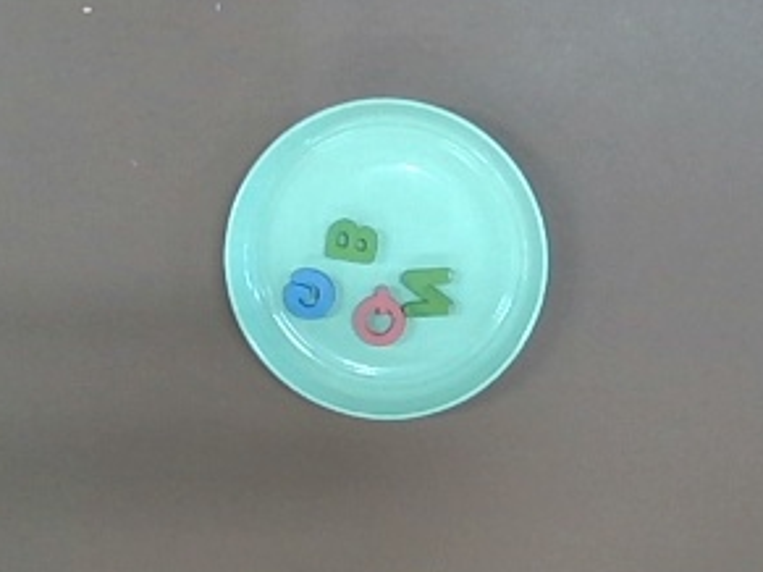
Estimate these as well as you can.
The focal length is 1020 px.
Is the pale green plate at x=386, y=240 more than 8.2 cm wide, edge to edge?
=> yes
